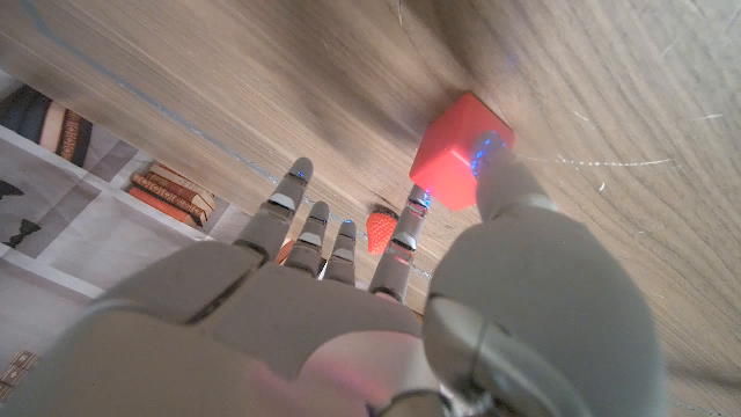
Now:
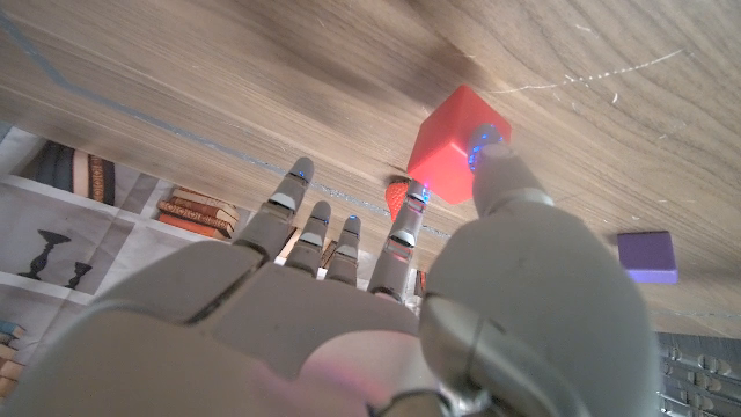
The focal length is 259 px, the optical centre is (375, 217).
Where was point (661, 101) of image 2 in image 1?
[644, 200]
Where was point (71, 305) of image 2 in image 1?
[5, 265]
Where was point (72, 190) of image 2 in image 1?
[38, 142]
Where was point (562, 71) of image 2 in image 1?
[555, 149]
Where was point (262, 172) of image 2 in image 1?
[246, 169]
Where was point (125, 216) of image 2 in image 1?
[92, 180]
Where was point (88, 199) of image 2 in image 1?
[54, 155]
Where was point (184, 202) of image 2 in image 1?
[161, 179]
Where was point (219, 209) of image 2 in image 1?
[196, 194]
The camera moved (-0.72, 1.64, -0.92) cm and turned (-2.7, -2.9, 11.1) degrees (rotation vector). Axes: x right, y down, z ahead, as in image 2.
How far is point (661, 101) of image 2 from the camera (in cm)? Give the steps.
Same point in image 1: (644, 200)
Lens distortion: small, but non-square pixels can throw off triangulation
Estimated depth ≈ 15.8 cm
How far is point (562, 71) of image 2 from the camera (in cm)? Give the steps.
Same point in image 1: (555, 149)
Lens distortion: small, but non-square pixels can throw off triangulation
Estimated depth ≈ 15.6 cm
